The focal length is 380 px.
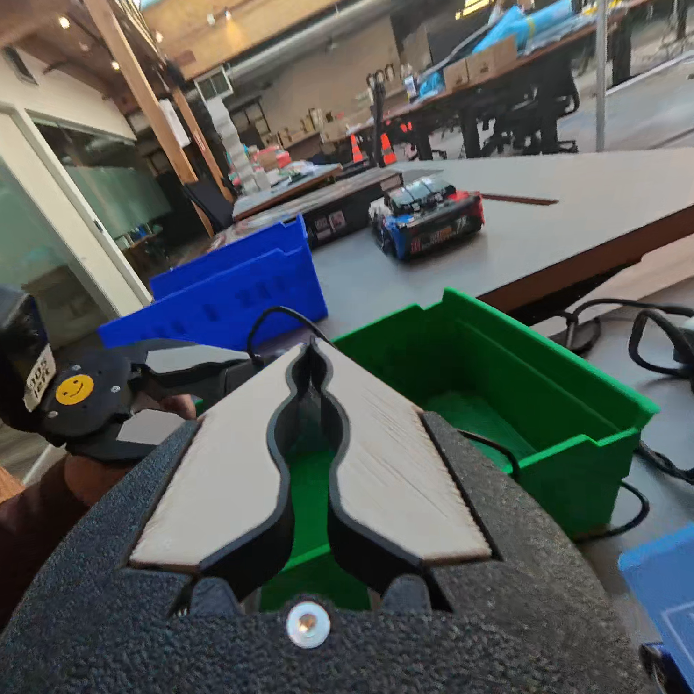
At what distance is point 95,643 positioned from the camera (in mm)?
45

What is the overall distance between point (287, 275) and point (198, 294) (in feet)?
0.356

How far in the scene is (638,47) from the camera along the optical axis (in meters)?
4.696

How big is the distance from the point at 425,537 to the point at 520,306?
1.286ft

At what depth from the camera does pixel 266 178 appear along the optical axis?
344.9 centimetres

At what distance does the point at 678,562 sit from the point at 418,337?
28.3 centimetres

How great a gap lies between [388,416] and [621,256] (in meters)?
0.428

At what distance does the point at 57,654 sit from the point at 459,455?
3.12 inches

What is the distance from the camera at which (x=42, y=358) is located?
230mm

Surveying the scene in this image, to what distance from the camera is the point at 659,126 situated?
10.523 ft

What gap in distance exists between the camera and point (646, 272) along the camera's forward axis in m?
0.465

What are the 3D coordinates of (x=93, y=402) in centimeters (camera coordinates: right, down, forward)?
(-17.5, 3.8, 24.0)

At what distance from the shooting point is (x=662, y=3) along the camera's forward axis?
435.9 cm

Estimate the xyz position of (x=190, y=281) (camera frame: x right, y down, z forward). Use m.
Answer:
(-0.268, -0.108, 0.628)

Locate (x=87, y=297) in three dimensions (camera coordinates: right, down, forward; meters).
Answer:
(-2.806, -0.514, 3.857)

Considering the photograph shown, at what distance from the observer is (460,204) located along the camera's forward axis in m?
0.522

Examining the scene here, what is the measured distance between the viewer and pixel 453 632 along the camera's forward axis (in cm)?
4.9

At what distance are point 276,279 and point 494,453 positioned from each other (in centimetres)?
29.7
